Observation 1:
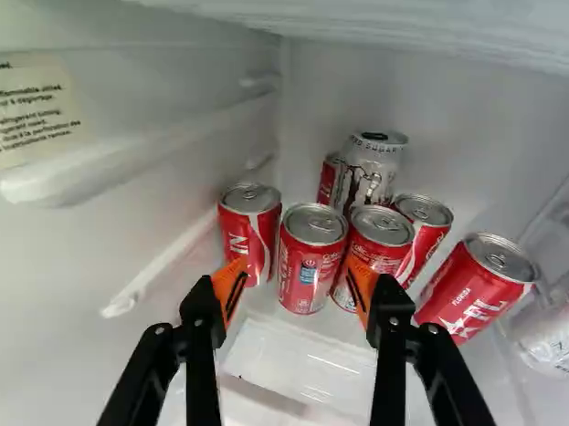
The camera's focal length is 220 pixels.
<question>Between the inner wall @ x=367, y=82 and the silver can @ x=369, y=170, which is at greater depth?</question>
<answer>The inner wall</answer>
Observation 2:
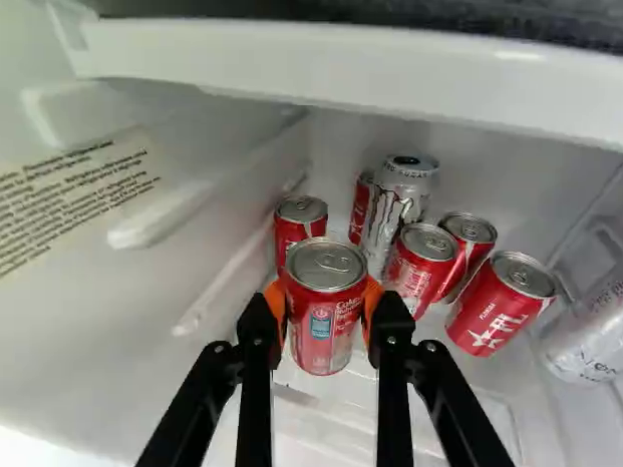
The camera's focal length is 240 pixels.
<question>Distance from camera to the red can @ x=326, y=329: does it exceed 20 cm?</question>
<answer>No</answer>
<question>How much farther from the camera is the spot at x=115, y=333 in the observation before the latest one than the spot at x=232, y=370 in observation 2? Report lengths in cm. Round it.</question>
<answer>3 cm</answer>
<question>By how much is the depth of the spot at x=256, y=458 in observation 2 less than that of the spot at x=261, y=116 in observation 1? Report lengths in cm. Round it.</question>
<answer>19 cm</answer>
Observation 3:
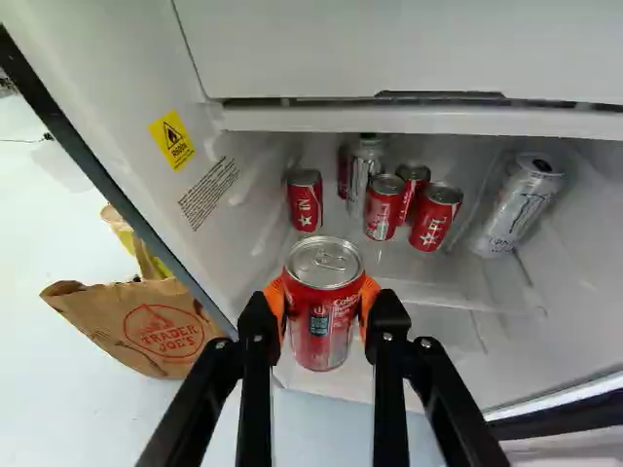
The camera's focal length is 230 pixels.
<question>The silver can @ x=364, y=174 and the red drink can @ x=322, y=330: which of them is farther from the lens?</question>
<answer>The silver can</answer>
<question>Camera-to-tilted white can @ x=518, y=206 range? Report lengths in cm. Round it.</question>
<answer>30 cm</answer>
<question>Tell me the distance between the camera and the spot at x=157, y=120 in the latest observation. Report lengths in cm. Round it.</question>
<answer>15 cm</answer>
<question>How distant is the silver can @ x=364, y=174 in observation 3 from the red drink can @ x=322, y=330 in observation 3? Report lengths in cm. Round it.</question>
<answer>27 cm</answer>
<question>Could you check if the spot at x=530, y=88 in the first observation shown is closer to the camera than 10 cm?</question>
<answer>No</answer>
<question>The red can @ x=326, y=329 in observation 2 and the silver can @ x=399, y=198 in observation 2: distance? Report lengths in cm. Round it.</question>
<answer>14 cm</answer>
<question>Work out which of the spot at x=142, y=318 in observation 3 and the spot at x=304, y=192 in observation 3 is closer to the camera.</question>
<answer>The spot at x=304, y=192 in observation 3</answer>
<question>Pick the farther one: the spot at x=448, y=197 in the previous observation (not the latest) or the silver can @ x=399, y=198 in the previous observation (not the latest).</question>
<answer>The spot at x=448, y=197 in the previous observation (not the latest)</answer>
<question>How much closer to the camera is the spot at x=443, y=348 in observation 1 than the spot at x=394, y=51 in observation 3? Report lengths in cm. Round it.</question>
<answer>4 cm</answer>
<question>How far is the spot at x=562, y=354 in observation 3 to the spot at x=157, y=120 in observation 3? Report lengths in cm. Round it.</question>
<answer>47 cm</answer>
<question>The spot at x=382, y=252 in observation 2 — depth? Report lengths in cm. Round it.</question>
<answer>26 cm</answer>
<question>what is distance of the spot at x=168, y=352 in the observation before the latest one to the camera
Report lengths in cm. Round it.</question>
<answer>17 cm</answer>
